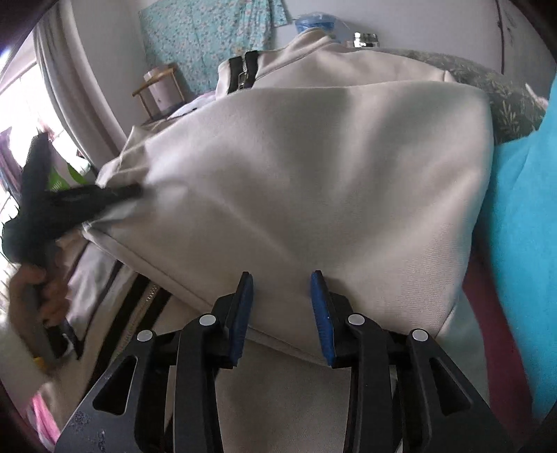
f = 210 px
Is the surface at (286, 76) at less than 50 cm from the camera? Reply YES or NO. YES
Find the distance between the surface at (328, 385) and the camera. 8.9 cm
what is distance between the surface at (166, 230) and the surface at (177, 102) 202.1 cm
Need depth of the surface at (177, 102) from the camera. 149.5 cm
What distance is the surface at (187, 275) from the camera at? 12.0 cm
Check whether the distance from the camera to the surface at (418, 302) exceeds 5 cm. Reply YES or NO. YES
